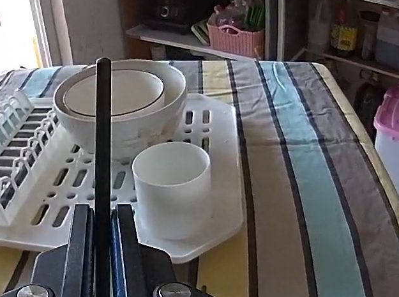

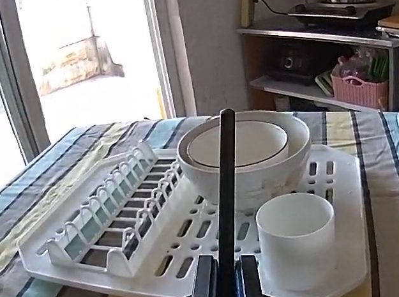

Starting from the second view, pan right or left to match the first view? Right
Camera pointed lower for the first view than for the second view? Yes
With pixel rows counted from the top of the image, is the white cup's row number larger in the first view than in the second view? No
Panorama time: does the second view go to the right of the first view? No
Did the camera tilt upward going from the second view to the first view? No
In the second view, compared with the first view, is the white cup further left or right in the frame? Right
